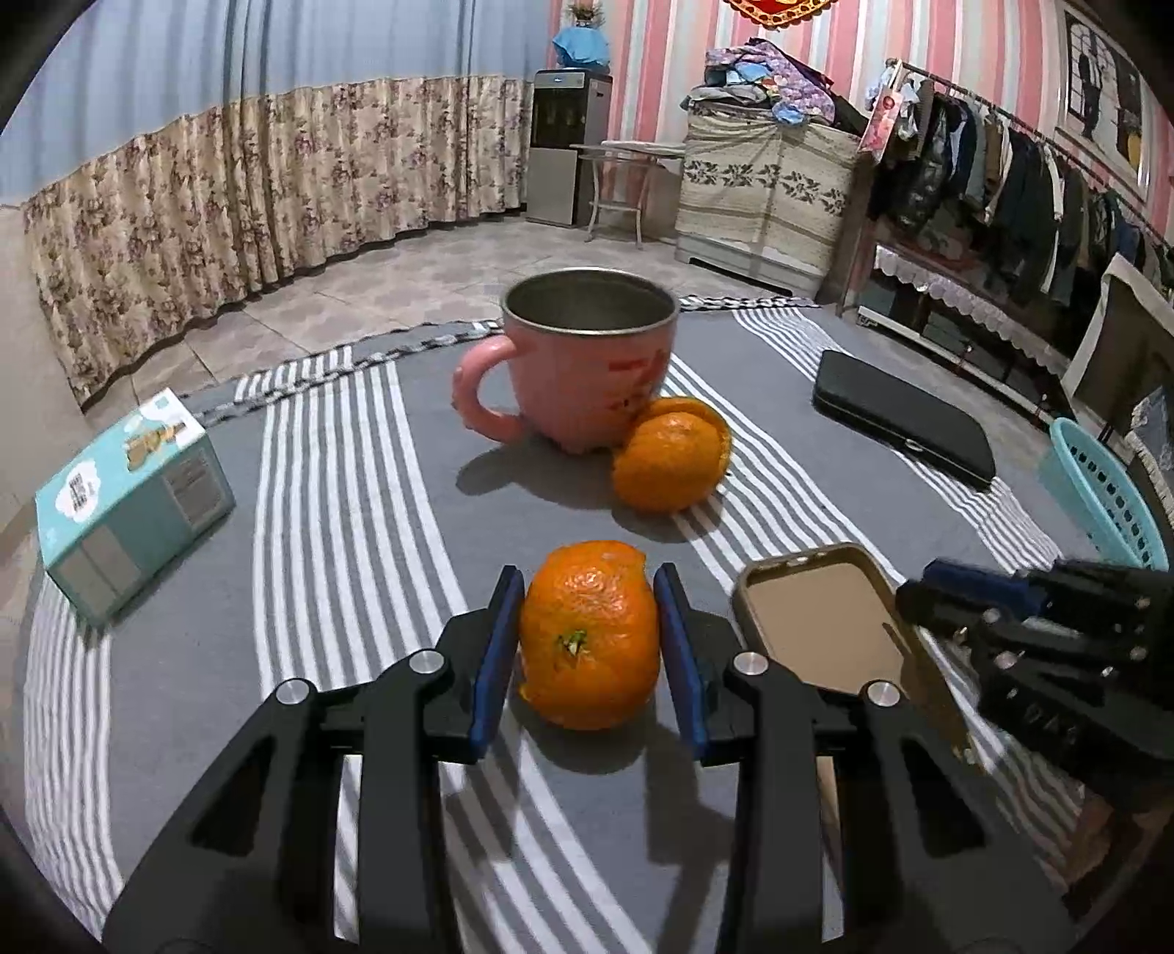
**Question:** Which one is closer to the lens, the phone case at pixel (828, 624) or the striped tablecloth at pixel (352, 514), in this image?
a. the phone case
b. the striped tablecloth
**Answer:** a

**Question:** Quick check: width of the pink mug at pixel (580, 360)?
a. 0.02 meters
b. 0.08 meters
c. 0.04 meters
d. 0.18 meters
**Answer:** b

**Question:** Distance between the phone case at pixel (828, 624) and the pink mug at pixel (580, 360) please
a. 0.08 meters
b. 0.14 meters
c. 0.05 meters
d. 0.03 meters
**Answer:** b

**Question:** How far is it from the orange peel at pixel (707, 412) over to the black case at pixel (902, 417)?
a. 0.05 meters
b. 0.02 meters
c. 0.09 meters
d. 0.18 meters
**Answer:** d

